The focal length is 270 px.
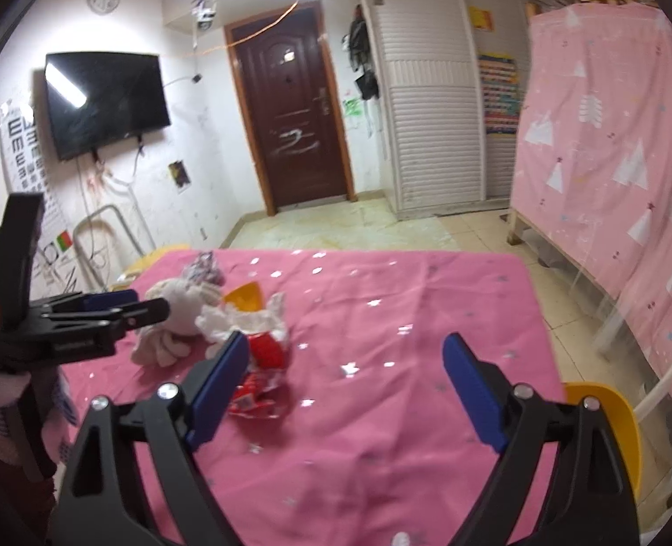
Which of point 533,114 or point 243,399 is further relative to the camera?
point 533,114

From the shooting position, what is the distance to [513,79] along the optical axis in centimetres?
134.9

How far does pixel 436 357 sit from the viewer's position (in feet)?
0.60

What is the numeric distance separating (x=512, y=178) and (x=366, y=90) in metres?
1.38

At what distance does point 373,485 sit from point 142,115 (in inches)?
69.68

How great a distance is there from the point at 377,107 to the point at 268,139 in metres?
1.08

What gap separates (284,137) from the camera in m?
2.25

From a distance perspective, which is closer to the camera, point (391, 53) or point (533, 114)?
point (533, 114)

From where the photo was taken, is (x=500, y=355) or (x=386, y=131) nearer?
(x=500, y=355)

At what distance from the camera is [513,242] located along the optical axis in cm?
148.4

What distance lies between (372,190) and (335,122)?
2.477ft

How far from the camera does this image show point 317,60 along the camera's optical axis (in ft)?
6.02

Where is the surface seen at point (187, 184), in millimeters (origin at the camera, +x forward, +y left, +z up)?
(1674, 1080, 628)

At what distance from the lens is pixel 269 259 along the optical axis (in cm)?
35.4

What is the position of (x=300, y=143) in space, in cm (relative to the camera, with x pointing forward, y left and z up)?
(228.3, 33.2, 118.9)

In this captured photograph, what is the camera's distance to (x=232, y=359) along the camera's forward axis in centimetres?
9.0

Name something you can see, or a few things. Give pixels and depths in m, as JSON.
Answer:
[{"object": "red wrapper", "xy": [264, 368], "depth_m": 0.178}]

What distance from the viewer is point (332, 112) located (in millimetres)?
2113
